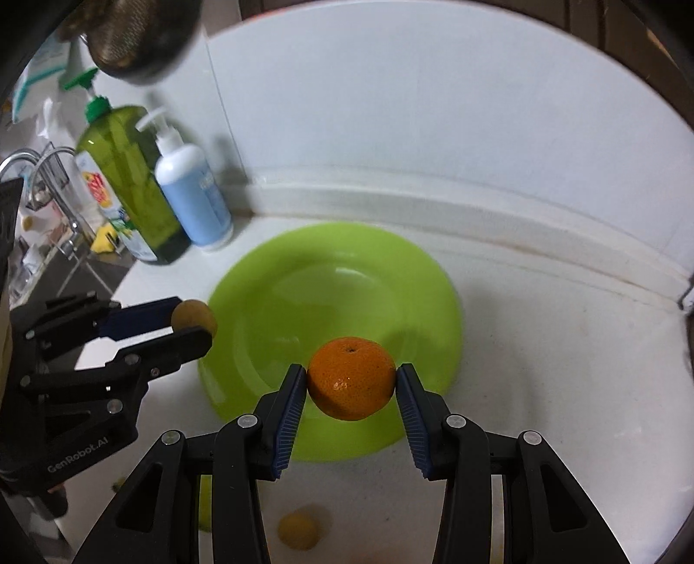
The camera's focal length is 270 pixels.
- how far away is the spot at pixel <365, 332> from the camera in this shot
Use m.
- 0.22 m.
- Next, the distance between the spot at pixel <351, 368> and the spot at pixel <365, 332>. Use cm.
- 11 cm.
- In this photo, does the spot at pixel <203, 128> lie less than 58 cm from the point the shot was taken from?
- Yep.
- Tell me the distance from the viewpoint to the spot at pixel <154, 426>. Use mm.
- 177 mm.
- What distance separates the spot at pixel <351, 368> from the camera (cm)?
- 11 cm.
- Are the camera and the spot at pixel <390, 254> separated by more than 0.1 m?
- Yep.
